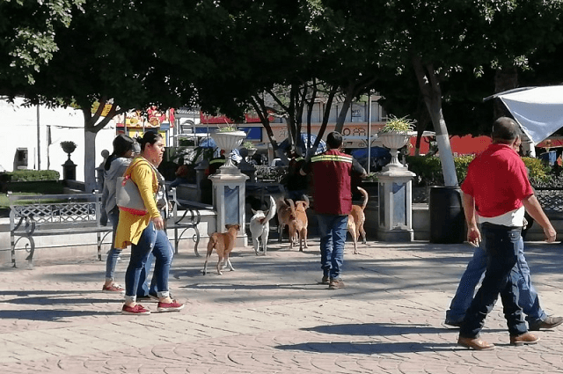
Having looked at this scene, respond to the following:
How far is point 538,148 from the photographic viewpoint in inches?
1438

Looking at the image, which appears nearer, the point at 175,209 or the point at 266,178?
the point at 175,209

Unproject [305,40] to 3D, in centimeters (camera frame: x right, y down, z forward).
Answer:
(45, -273, 1755)

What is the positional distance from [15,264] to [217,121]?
6064 cm

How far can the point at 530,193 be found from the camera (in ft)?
22.4

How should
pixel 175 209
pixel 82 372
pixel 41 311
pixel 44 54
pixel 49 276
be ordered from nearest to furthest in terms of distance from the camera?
pixel 82 372 < pixel 41 311 < pixel 49 276 < pixel 175 209 < pixel 44 54

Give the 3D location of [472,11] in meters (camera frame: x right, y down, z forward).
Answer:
(3.54, -3.25, 17.36)

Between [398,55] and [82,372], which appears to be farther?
[398,55]

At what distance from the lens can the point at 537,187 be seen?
15539 millimetres

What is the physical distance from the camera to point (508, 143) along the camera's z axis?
7.00 metres

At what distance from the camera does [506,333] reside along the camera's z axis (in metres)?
7.61

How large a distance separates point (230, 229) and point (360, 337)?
148 inches

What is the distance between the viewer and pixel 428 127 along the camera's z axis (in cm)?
4066

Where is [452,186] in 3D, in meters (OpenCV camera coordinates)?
(2.74, -0.01, 15.04)

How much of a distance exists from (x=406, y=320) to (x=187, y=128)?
2475 inches

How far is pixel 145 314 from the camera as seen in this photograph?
8539 millimetres

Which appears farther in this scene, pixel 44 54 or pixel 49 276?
pixel 44 54

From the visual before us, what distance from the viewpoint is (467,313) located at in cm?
696

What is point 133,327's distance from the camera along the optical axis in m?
7.98

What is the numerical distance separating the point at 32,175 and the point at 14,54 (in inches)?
841

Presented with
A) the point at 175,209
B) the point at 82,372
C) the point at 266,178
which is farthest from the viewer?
the point at 266,178

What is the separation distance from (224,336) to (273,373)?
139cm

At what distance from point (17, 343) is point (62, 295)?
247 cm
